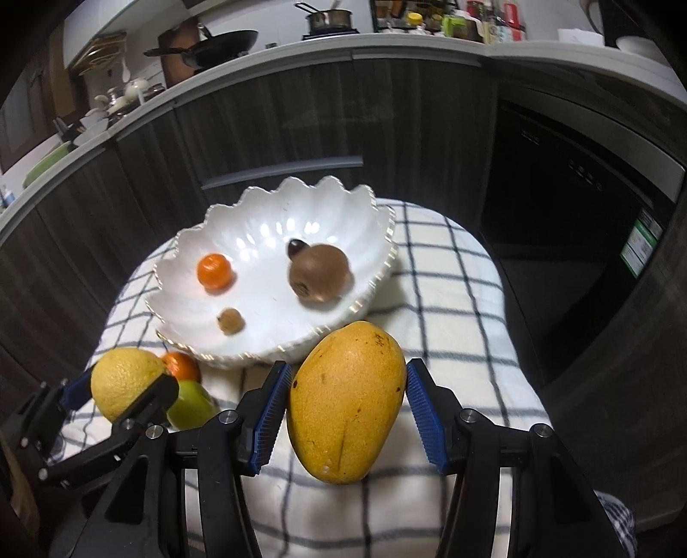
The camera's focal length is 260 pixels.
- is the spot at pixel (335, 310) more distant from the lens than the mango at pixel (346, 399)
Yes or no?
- Yes.
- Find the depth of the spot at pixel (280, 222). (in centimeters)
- Somewhere near 37.4 cm.
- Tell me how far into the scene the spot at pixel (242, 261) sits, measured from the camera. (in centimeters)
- The spot at pixel (242, 261) sits about 34.8 cm away.
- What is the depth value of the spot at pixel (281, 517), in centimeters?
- The spot at pixel (281, 517) sits about 14.5 cm away.
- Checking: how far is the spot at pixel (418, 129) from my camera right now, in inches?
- It's roughly 25.5 in from the lens.
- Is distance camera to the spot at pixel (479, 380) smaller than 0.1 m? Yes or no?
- No.
